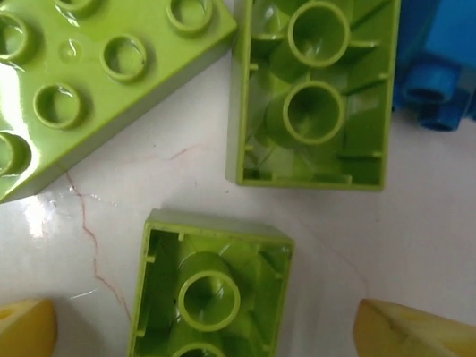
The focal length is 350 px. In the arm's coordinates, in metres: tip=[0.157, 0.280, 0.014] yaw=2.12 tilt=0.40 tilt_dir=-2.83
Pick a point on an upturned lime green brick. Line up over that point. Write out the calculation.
Upturned lime green brick: pixel (206, 306)
Going straight down, the gripper lands at: (205, 315)
Gap right in the image ≈ -0.001 m
Gap up in the image ≈ 0.006 m
Image right, in the arm's axes = (cos(yaw), sin(yaw)) = (cos(2.12), sin(2.12)) = (-0.522, 0.853)
Image up, in the arm's axes = (-sin(yaw), cos(yaw)) = (-0.853, -0.522)
Move = gap right · image right + gap up · image up = -0.001 · (-0.522, 0.853) + 0.006 · (-0.853, -0.522) = (-0.005, -0.004) m
New position = tip + move = (0.157, 0.280) + (-0.005, -0.004) = (0.152, 0.276) m
Length of the move = √((-0.005)² + (-0.004)²) = 0.006 m
Lined up to begin with (within 0.02 m)? 0.006 < 0.02, so yes
